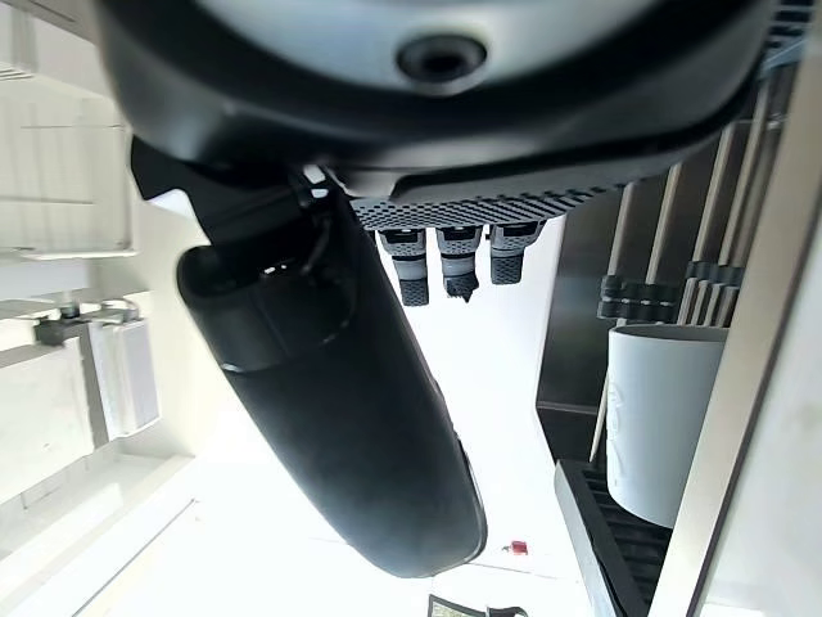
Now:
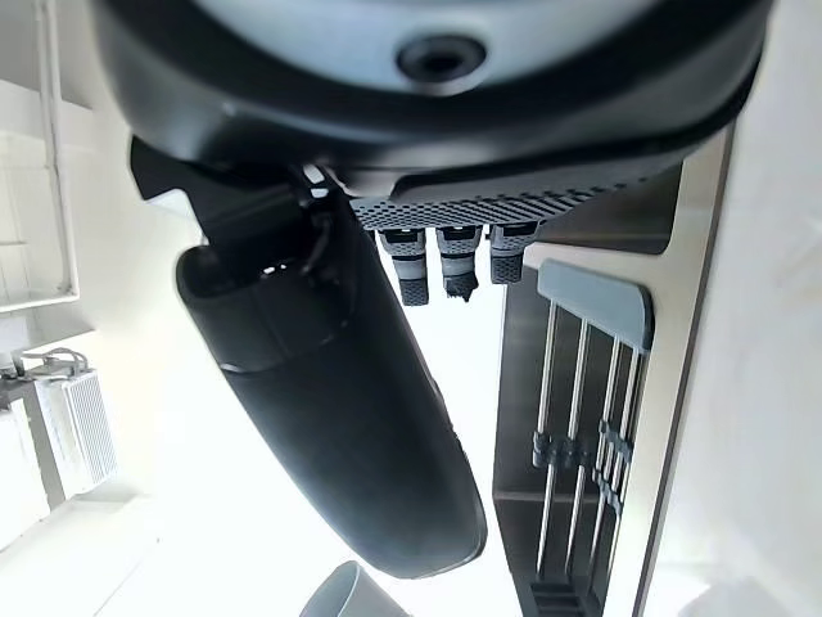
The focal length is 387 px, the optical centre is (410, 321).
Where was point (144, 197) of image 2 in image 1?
on the gripper
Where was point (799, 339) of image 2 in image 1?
out of view
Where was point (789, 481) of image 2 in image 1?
out of view
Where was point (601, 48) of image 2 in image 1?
on the gripper
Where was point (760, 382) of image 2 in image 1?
out of view
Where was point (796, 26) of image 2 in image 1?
out of view
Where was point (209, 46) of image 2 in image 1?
on the gripper
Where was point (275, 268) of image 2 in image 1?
on the gripper
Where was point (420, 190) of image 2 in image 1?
on the gripper
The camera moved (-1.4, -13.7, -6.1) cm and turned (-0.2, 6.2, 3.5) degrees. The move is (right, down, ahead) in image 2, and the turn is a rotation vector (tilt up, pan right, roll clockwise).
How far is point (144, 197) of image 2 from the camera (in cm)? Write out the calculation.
In image 1: it moves with the camera, so can't triangulate
Depth by eye ≈ 5.7 cm
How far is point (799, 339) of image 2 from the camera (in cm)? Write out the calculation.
In image 1: out of view, so can't triangulate
Depth by eye ≈ 12.4 cm
